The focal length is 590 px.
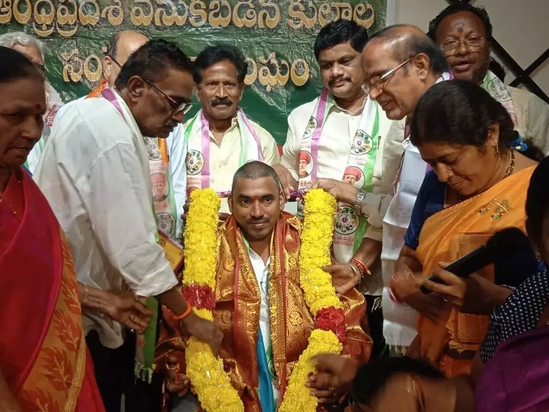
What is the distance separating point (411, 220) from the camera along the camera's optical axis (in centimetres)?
210

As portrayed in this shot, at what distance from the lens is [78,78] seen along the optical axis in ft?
14.6

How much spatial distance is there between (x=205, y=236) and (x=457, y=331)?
1592mm

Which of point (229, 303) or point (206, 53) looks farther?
point (206, 53)

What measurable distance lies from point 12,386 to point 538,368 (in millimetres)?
1260

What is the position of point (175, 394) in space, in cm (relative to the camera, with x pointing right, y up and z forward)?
(-50, -94, 297)

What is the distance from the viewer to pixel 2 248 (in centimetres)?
149

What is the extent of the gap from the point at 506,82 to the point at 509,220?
3277mm

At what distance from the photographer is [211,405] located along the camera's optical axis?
2768 mm

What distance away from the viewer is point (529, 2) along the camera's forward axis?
4.57 metres

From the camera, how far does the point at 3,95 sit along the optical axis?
1513 millimetres

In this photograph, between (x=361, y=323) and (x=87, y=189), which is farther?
(x=361, y=323)

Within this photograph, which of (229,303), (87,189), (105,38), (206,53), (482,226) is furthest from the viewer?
(105,38)

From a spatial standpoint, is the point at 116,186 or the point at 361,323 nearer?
the point at 116,186

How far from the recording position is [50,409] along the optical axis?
5.33 feet

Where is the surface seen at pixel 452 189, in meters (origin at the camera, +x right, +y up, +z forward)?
(0.59, 0.06, 1.95)

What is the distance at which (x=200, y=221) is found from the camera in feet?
10.1

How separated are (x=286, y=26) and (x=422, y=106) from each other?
289 cm

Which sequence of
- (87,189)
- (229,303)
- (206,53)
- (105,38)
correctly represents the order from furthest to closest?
1. (105,38)
2. (206,53)
3. (229,303)
4. (87,189)

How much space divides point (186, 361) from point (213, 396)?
8.6 inches

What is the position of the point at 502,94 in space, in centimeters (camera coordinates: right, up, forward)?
(130, 63, 334)

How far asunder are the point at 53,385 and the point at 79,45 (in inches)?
133

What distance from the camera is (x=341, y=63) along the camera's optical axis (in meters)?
3.40
